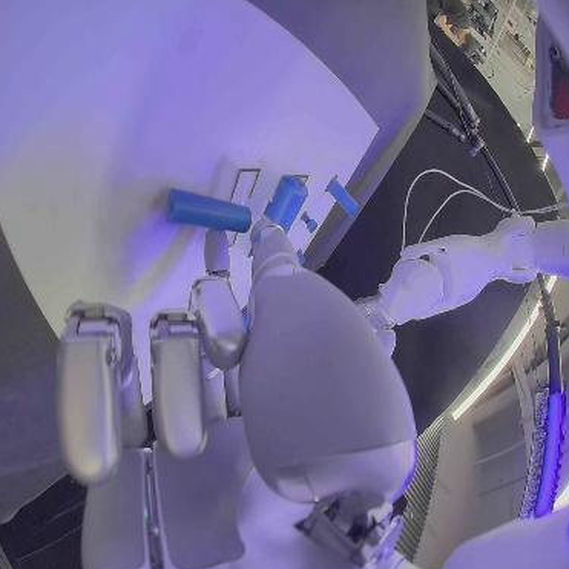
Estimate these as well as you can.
the point at (92, 284) distance from lens (centimetres) ... 8
point-to-point distance the point at (92, 284)–the point at (358, 83) (centimetres) ... 25
depth reading for the point at (282, 134) (centimetres) ... 13
